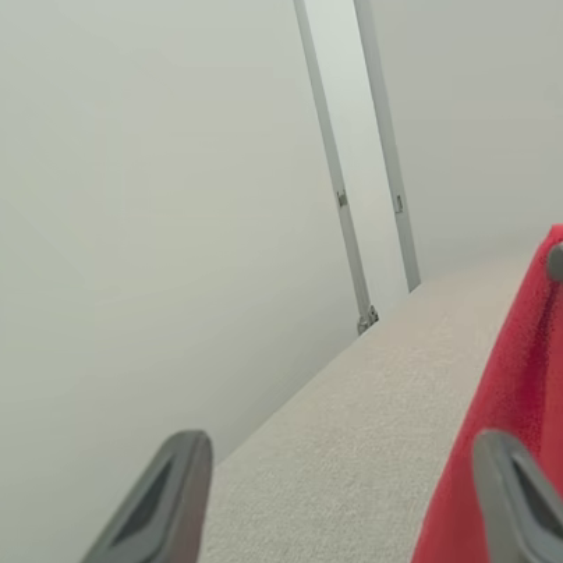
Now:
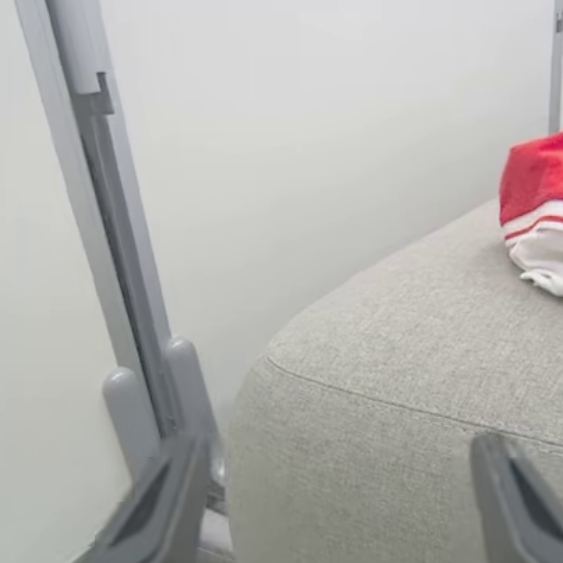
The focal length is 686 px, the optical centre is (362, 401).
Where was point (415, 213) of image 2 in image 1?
[240, 401]
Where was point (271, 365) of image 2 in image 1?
out of view
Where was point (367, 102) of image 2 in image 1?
[166, 320]
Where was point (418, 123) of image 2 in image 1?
[224, 322]
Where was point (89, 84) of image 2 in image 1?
out of view
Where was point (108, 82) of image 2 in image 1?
out of view
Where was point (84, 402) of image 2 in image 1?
out of view
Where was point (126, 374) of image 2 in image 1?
out of view
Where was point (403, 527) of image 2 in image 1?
out of view
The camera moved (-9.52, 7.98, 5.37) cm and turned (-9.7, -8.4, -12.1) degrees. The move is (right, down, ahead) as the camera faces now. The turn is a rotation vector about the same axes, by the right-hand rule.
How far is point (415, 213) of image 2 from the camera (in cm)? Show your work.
Match in image 1: (240, 401)
Lens distortion: small
Corrected for the turn = (240, 401) rotated by (9.7, 8.4, 12.1) degrees = (355, 270)
Parallax in x = 355 − 415 = -60 px
Pixels from centre = 355 − 362 = -7 px
Depth = (focal length × move right − pixels from centre × move ahead) ÷ parallax = (686 × (-9.52) − (-7) × 5.37) ÷ (-60) = (-6530.72 − (-37.59)) ÷ (-60) = -6493.13 ÷ (-60) = 108.2 cm
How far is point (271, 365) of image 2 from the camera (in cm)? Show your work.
Match in image 1: out of view, so can't triangulate
Depth by eye ≈ 46.0 cm
